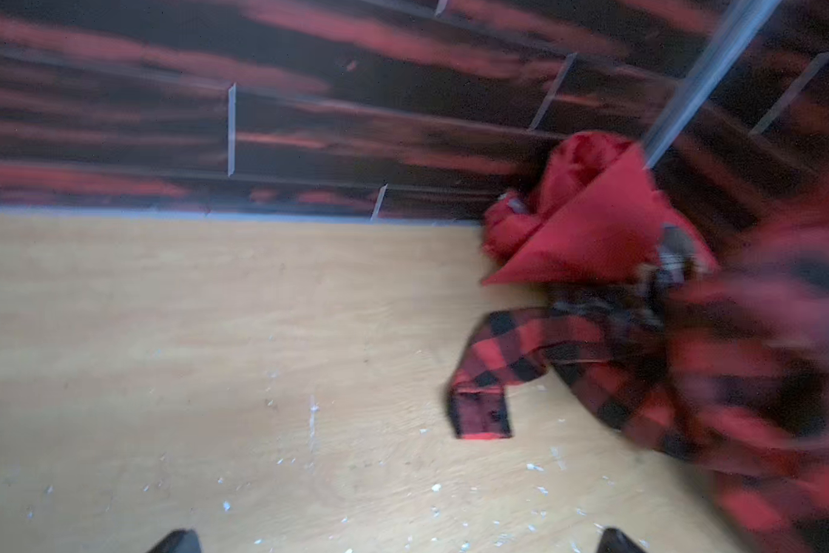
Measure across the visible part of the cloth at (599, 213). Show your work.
True size ≈ 22.7 cm
Edges: (599, 131), (600, 282)
Size in the image = √((600 - 599)² + (282 - 131)²) = 151 px
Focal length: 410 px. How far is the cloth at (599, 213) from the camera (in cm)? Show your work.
Distance = focal length · true size / size in the image = 410 · 22.7 / 151 = 61.6 cm
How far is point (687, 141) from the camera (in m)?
0.709
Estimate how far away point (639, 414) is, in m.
0.469
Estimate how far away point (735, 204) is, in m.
0.660
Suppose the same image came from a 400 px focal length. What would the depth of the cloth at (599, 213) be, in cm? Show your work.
Distance = focal length · true size / size in the image = 400 · 22.7 / 151 = 60.1 cm
